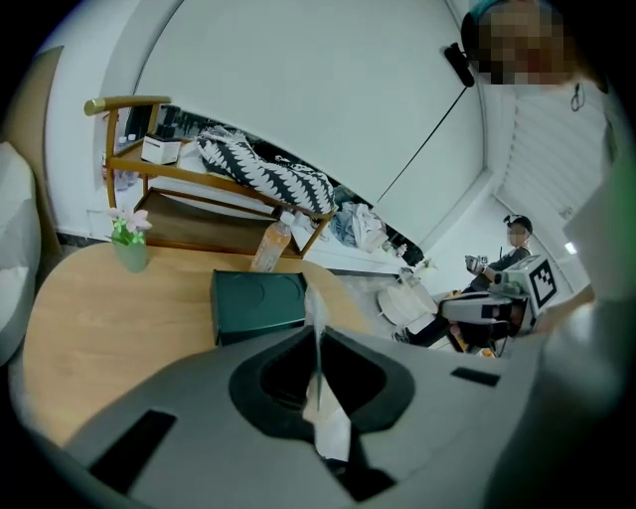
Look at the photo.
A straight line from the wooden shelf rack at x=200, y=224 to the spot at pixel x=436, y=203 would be 249 cm long.
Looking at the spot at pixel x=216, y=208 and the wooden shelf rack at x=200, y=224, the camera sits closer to the wooden shelf rack at x=200, y=224.
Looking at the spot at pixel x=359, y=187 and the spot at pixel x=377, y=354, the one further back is the spot at pixel x=359, y=187.
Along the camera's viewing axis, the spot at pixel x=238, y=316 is 27 cm out.
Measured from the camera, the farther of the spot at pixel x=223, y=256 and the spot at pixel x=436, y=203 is the spot at pixel x=436, y=203.
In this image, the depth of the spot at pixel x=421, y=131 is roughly 84 cm.
